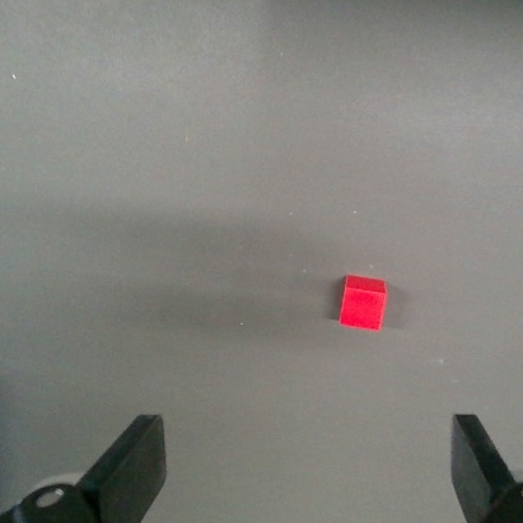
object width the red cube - 36 mm.
